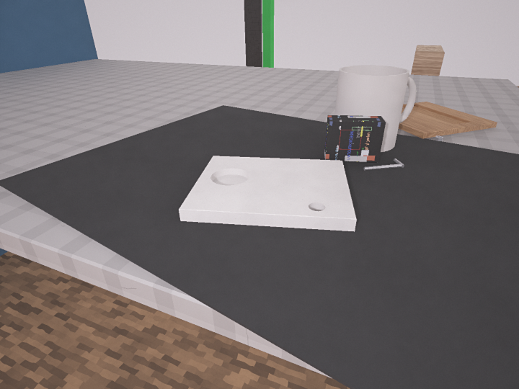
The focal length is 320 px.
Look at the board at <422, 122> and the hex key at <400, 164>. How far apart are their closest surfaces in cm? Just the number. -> 11
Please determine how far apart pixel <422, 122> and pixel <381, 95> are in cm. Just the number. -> 17
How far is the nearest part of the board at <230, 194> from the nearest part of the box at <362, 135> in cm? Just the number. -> 3
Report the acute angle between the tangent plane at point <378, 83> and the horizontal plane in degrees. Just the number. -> 90
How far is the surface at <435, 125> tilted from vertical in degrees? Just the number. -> 90
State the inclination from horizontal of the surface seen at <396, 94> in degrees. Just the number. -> 90
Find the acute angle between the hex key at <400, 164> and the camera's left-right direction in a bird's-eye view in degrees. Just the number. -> 9
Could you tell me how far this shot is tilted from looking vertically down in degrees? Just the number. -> 61
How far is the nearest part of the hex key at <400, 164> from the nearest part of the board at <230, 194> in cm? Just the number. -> 3
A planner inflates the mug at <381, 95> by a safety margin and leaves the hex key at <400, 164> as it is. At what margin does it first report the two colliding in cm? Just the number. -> 3
